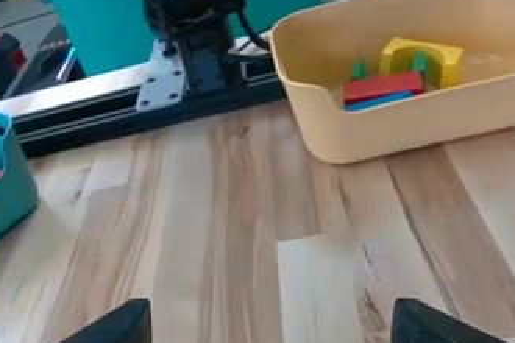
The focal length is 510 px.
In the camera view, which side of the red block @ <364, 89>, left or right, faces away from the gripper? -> right
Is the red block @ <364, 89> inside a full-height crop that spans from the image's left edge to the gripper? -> no
